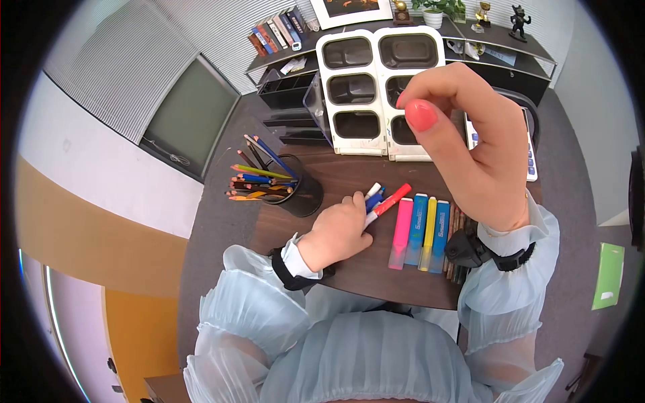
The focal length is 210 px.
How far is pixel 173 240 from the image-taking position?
132.8cm

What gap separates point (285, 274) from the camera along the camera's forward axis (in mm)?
264

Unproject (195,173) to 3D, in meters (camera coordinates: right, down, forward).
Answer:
(-1.224, -0.231, 1.569)

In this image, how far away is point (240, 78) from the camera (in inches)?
66.93

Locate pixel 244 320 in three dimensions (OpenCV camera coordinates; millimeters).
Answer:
(-117, 163, 225)

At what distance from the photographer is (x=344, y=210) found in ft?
0.96

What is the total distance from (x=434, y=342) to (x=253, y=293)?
10.52 inches

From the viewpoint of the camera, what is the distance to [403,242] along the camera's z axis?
1.026ft

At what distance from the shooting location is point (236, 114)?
5.773 ft

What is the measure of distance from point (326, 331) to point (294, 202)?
0.780 feet

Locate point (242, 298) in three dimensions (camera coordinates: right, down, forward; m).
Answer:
(-0.119, 0.135, 0.237)

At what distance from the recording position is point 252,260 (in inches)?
11.57

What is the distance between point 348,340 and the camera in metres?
0.25

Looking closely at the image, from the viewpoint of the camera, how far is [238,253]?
319mm
